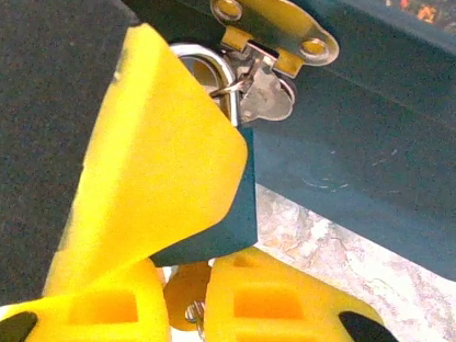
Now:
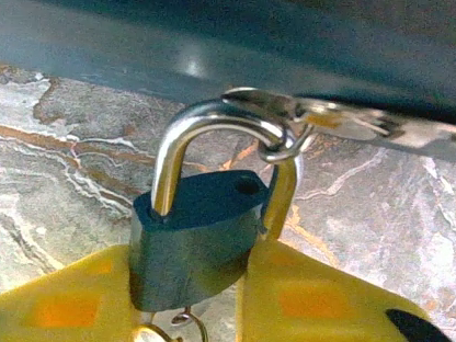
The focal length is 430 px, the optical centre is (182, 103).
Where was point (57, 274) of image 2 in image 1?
moved
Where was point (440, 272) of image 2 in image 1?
[285, 223]
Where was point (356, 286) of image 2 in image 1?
on the gripper
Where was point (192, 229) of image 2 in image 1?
moved
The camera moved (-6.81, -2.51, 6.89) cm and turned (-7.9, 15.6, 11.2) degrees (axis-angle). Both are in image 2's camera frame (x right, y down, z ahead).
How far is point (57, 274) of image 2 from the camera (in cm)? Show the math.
Match in image 1: it moved, so can't triangulate
Estimated depth ≈ 7.7 cm
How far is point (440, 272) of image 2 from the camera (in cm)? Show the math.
Match in image 1: (285, 223)
Lens distortion: small
With the camera's turn undone = (285, 223) rotated by (7.9, -15.6, -11.2) degrees = (180, 149)
Disparity in x = 180 − 440 = -260 px
Pixels from centre = 180 − 182 = -2 px
Depth = (focal length × move right − pixels from centre × move ahead) ÷ disparity = (430 × (-6.81) − (-2) × 6.89) ÷ (-260) = (-2928.3 − (-13.78)) ÷ (-260) = -2914.52 ÷ (-260) = 11.2 cm
